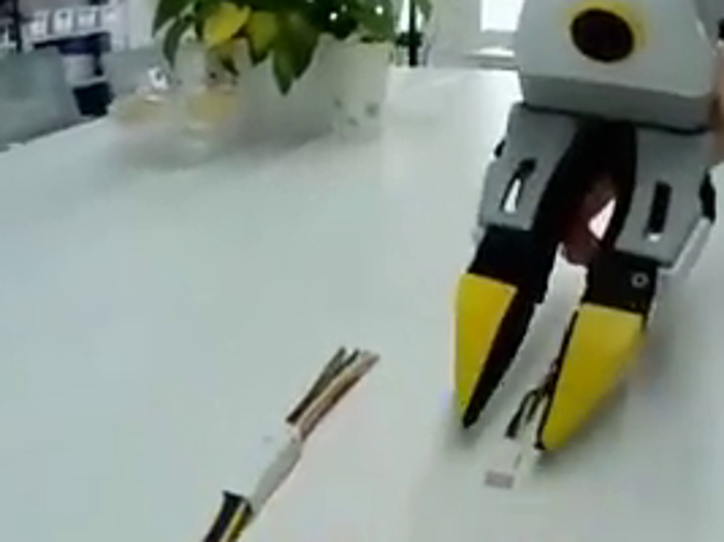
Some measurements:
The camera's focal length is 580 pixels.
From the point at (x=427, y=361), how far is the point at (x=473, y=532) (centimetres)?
about 9.1 centimetres
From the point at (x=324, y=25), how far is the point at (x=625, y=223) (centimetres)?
about 52.2 centimetres
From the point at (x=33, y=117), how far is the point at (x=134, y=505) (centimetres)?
about 254.6 centimetres
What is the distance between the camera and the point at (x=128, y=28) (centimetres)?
about 557.7 centimetres
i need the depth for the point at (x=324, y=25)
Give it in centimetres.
about 61.3 centimetres
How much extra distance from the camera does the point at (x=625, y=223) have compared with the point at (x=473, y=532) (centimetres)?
about 3.6 centimetres
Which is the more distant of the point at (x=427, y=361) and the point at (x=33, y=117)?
the point at (x=33, y=117)
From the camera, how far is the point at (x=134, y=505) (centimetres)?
about 16.3 centimetres
